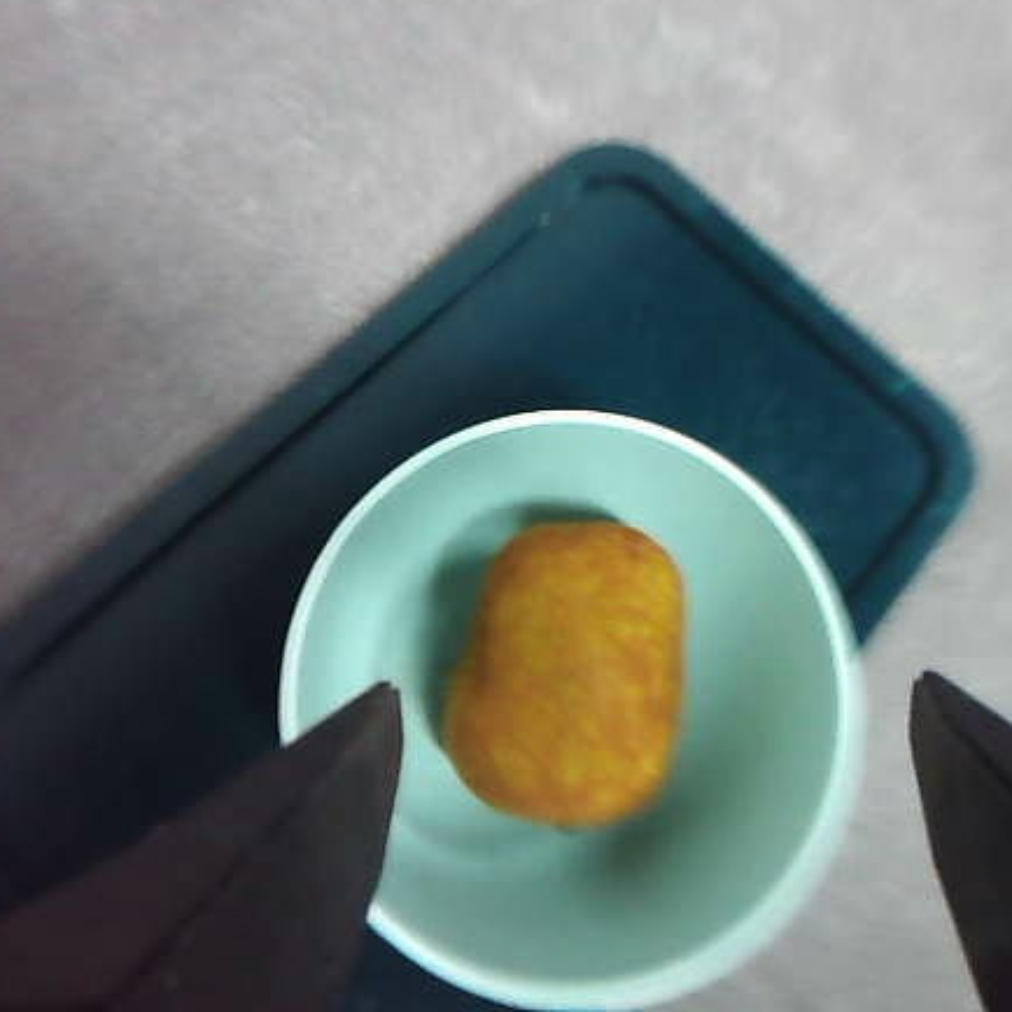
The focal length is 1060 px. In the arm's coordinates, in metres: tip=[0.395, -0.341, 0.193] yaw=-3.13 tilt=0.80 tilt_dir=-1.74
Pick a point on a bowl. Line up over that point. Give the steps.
Bowl: pixel (630, 912)
Spot straight below the gripper: (567, 814)
Gap right in the image ~ 0.015 m
Gap up in the image ~ -0.019 m
Image right, in the arm's axes = (cos(yaw), sin(yaw)) = (cos(-3.13), sin(-3.13)) = (-1.000, -0.012)
Image up, in the arm's axes = (-sin(yaw), cos(yaw)) = (0.012, -1.000)
Move = gap right * image right + gap up * image up = 0.015 * (-1.000, -0.012) + (-0.019) * (0.012, -1.000) = (-0.015, 0.019) m
New position = tip + move = (0.395, -0.341) + (-0.015, 0.019) = (0.380, -0.322) m
Distance to move = sqrt((-0.015)**2 + 0.019**2) = 0.024 m
Lined up to begin with (within 0.02 m)? 0.024 >= 0.02, so no
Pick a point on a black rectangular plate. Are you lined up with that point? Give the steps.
Black rectangular plate: pixel (609, 290)
Spot straight below the gripper: (567, 814)
Gap right in the image ~ 0.011 m
Gap up in the image ~ 0.156 m
Image right, in the arm's axes = (cos(yaw), sin(yaw)) = (cos(-3.13), sin(-3.13)) = (-1.000, -0.012)
Image up, in the arm's axes = (-sin(yaw), cos(yaw)) = (0.012, -1.000)
Move = gap right * image right + gap up * image up = 0.011 * (-1.000, -0.012) + 0.156 * (0.012, -1.000) = (-0.009, -0.156) m
New position = tip + move = (0.395, -0.341) + (-0.009, -0.156) = (0.386, -0.497) m
Distance to move = sqrt((-0.009)**2 + (-0.156)**2) = 0.156 m
Lined up (within 0.02 m)? 0.156 >= 0.02, so no
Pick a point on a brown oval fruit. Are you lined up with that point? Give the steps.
Brown oval fruit: pixel (563, 698)
Spot straight below the gripper: (567, 814)
Gap right in the image ~ -0.003 m
Gap up in the image ~ 0.024 m
Image right, in the arm's axes = (cos(yaw), sin(yaw)) = (cos(-3.13), sin(-3.13)) = (-1.000, -0.012)
Image up, in the arm's axes = (-sin(yaw), cos(yaw)) = (0.012, -1.000)
Move = gap right * image right + gap up * image up = -0.003 * (-1.000, -0.012) + 0.024 * (0.012, -1.000) = (0.003, -0.024) m
New position = tip + move = (0.395, -0.341) + (0.003, -0.024) = (0.398, -0.365) m
Distance to move = sqrt(0.003**2 + (-0.024)**2) = 0.024 m
Lined up (within 0.02 m)? 0.024 >= 0.02, so no
